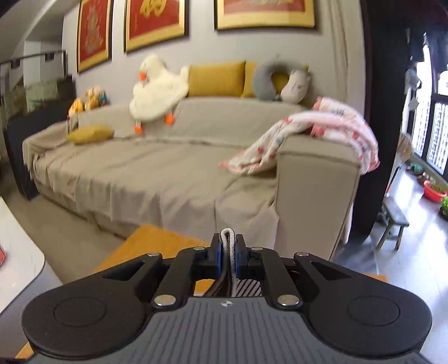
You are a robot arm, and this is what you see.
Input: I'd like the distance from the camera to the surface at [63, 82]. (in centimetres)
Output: 171.3 centimetres or so.
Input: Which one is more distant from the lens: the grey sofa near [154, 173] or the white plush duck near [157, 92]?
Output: It's the white plush duck.
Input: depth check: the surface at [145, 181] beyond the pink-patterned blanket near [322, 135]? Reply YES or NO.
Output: YES
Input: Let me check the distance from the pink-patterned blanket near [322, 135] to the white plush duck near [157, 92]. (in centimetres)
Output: 119.2 centimetres or so.
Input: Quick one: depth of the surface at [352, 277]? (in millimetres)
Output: Roughly 63 millimetres.
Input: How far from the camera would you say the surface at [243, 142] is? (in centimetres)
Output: The surface at [243, 142] sits about 117.9 centimetres away.
